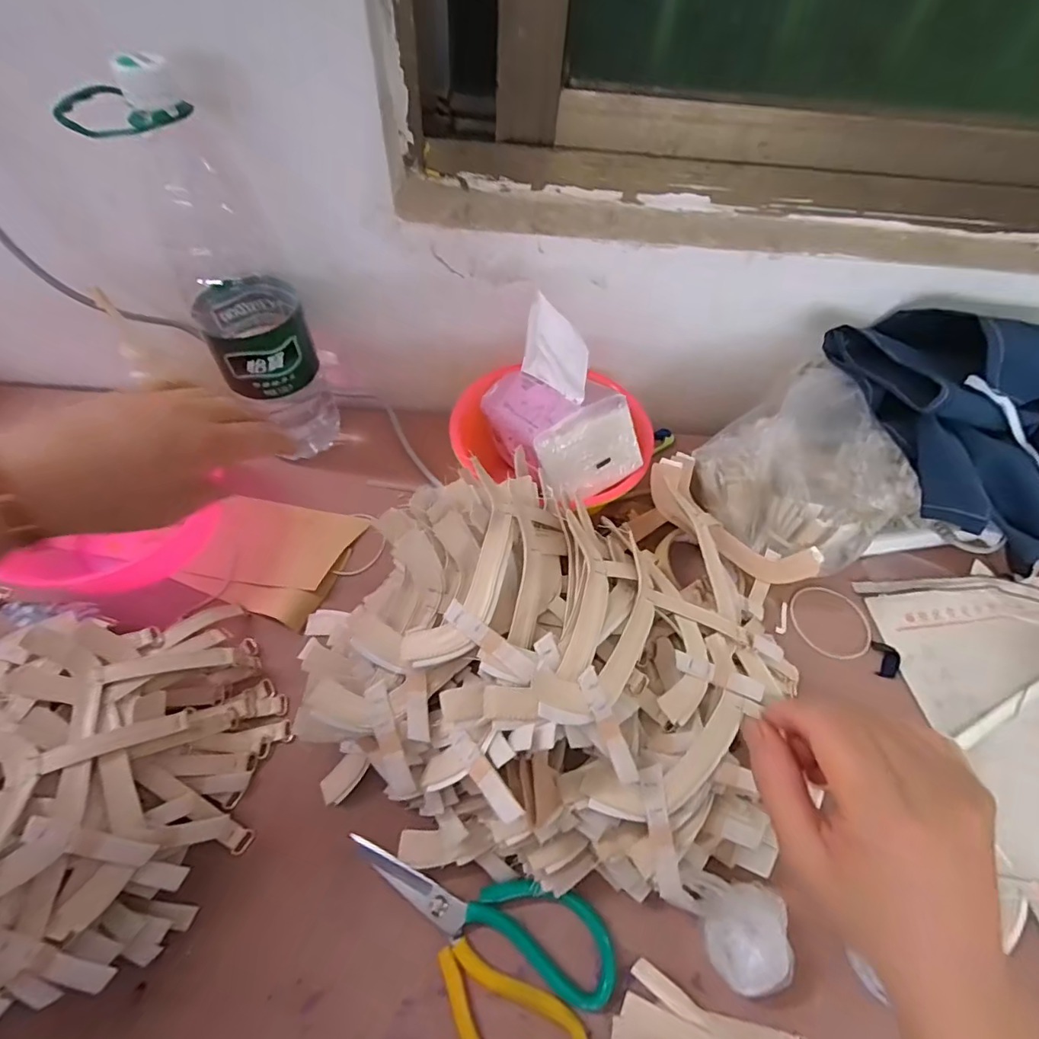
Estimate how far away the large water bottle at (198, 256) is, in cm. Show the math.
Opposite edges: (94, 83), (330, 447)
Actual span: about 37.6 cm
Apparent span = sqrt((330 - 94)^2 + (447 - 83)^2) = 434 px
Focal length: about 520 px
Depth = focal length * actual span / apparent span = 520 * 37.6 / 434 = 45.1 cm
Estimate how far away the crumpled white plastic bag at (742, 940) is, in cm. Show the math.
Opposite edges: (751, 882), (751, 998)
Actual span: about 7.7 cm
Apparent span = 998 - 882 = 116 px
Depth = focal length * actual span / apparent span = 520 * 7.7 / 116 = 34.5 cm
